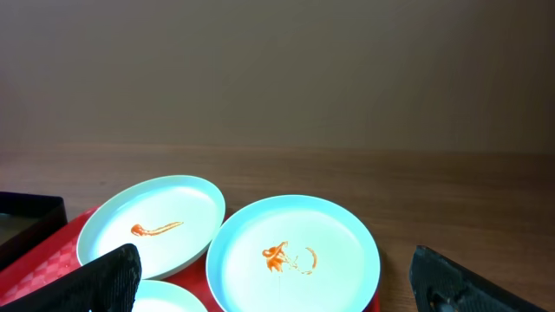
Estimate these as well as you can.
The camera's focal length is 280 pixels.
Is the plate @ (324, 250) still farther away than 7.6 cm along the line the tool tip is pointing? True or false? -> true
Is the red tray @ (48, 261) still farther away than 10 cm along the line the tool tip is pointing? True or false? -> true
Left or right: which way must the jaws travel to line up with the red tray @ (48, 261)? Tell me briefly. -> The red tray @ (48, 261) lies to the gripper's left.
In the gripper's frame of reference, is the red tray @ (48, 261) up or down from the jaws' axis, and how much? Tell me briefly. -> Shift 19.1 cm down.
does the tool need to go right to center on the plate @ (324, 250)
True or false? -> true
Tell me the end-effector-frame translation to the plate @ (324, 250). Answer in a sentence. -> The gripper should go 5.6 cm right, 16.2 cm down and 17.6 cm forward.
